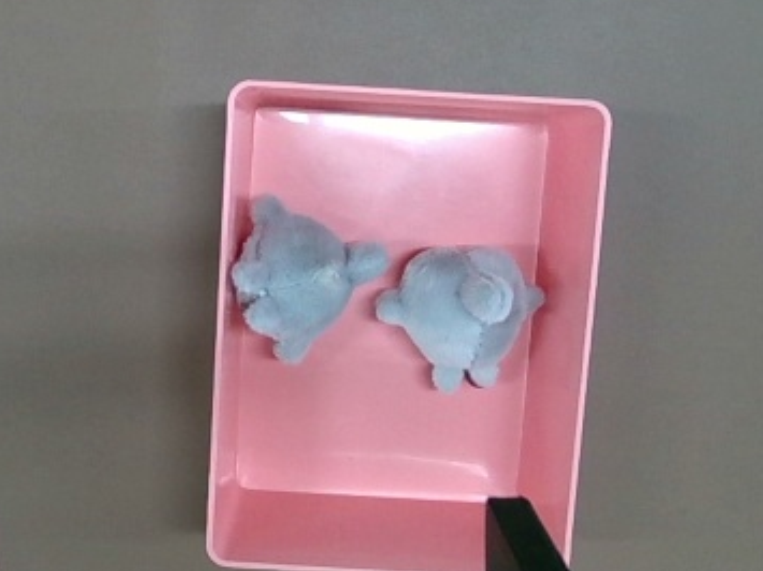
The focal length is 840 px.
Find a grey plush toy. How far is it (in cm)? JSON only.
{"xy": [297, 273], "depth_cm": 55.3}
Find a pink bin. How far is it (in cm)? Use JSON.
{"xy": [349, 466], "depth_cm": 64.3}
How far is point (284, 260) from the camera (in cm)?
55.4
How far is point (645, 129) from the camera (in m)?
0.613
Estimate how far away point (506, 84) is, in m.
0.613
